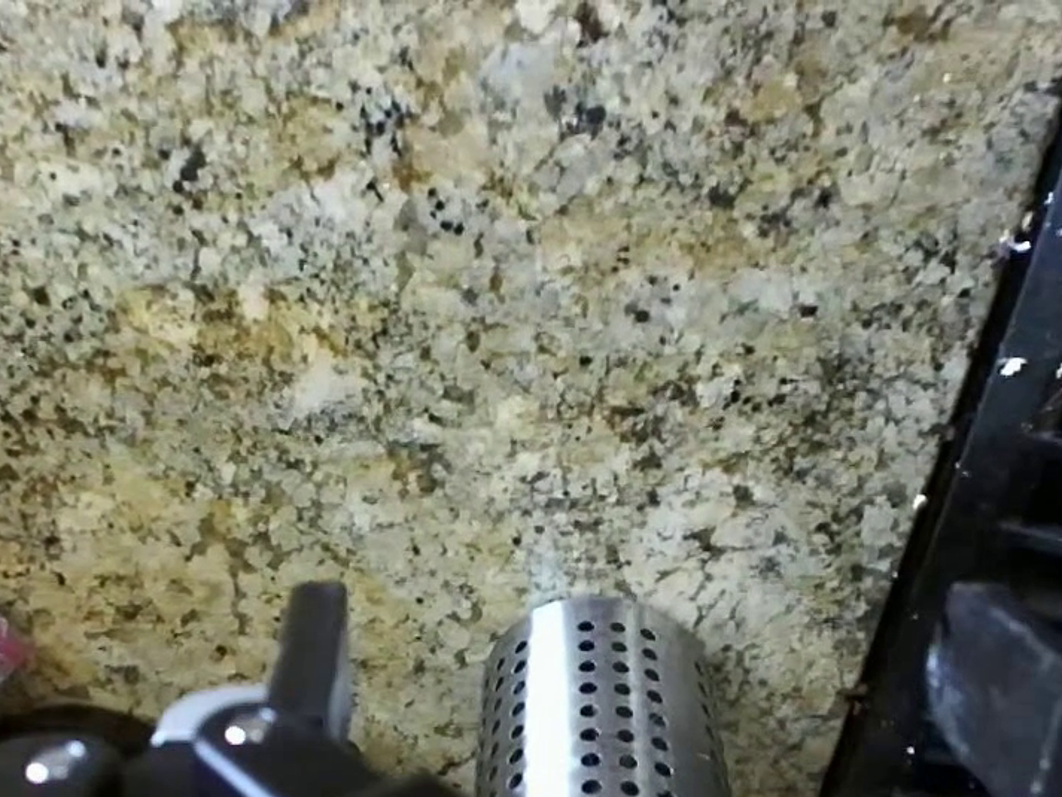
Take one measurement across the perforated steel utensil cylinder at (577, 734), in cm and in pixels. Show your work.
True size ≈ 10.9 cm
Opposite edges: (478, 748), (714, 717)
Size in the image = √((714 − 478)² + (748 − 717)²) = 238 px
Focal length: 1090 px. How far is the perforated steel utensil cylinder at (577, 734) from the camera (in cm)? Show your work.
Depth = focal length × true size ÷ size in the image = 1090 × 10.9 ÷ 238 = 49.9 cm
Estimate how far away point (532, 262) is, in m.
0.46
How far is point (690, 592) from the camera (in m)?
0.55
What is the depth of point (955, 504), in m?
0.49
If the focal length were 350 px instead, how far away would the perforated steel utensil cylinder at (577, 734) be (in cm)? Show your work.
Depth = focal length × true size ÷ size in the image = 350 × 10.9 ÷ 238 = 16.0 cm
